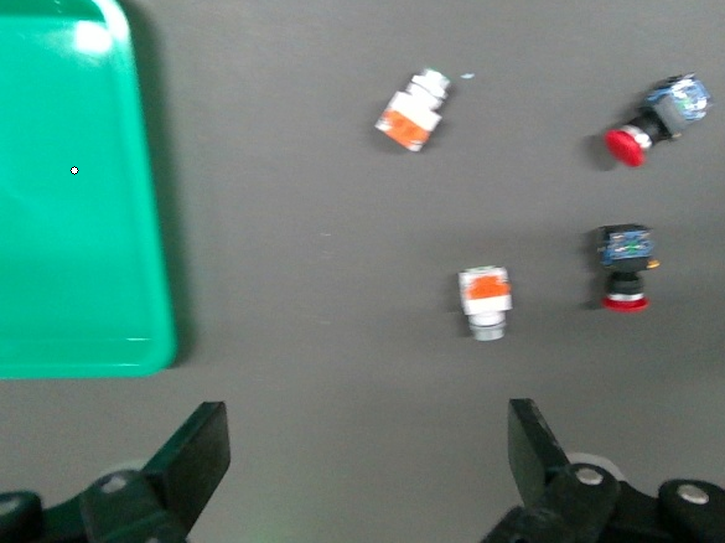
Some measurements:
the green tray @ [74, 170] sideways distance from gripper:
Left: 27.2 cm
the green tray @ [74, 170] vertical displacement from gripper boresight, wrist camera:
Up: 11.0 cm
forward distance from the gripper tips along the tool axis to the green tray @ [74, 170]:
25.8 cm
